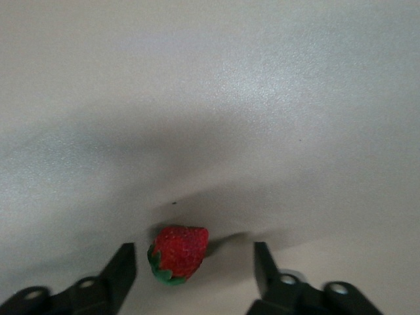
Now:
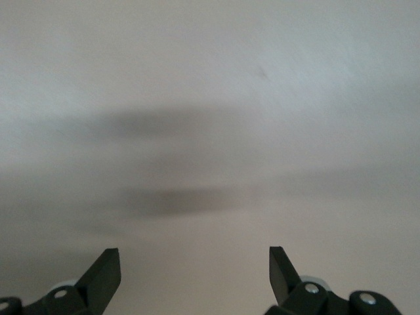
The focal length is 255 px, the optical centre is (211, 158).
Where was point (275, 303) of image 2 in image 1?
on the gripper
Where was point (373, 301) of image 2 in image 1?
on the gripper
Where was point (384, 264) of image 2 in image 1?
out of view
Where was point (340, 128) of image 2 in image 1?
[309, 249]
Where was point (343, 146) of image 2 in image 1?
[321, 271]
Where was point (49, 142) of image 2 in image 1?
out of view
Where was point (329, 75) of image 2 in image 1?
[267, 177]
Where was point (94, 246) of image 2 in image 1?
out of view
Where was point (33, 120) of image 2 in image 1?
out of view
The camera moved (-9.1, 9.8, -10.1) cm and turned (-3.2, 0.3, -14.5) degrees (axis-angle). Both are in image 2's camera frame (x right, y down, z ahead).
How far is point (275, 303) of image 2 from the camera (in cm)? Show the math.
Match in image 1: it moves with the camera, so can't triangulate
Depth ≈ 32.6 cm
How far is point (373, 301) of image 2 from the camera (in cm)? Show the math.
Match in image 1: it moves with the camera, so can't triangulate
Depth ≈ 9.2 cm
